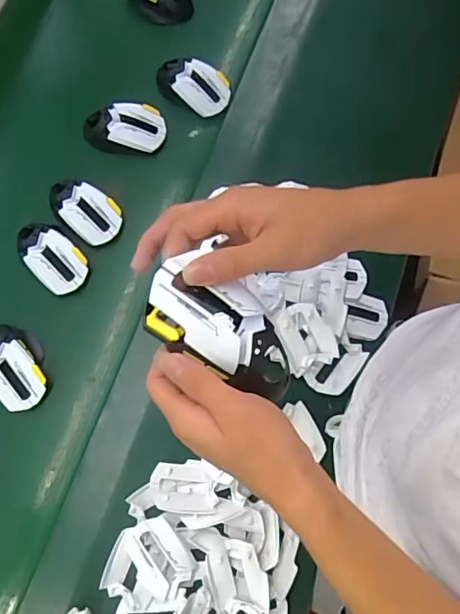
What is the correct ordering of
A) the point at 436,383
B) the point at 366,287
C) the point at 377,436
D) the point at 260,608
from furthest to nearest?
the point at 366,287, the point at 260,608, the point at 377,436, the point at 436,383

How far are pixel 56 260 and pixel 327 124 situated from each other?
1.579 feet

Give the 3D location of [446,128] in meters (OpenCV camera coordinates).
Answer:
(0.348, -0.287, 0.863)

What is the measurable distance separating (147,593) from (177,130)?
61.0 cm

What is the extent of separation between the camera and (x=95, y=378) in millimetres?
607

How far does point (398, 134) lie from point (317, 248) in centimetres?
60.2

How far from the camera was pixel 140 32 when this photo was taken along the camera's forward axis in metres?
0.798

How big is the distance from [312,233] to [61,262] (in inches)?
15.72

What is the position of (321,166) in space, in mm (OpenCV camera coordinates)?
(149, -230, 856)

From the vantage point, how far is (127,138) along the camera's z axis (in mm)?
701

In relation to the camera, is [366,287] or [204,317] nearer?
[204,317]

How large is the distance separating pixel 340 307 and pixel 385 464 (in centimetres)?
24.9

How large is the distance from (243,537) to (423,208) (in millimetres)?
395

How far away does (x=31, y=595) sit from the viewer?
0.535 metres

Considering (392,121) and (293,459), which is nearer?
(293,459)

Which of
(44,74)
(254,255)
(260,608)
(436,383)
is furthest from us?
(44,74)

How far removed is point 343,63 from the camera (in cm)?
82.1

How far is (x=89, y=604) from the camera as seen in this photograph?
0.514 metres

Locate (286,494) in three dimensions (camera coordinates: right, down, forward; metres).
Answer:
(0.034, 0.115, 0.303)

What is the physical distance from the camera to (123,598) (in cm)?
52.0

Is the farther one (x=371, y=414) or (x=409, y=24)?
(x=409, y=24)

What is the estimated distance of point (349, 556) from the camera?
304 millimetres

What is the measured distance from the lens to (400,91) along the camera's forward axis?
0.825 m
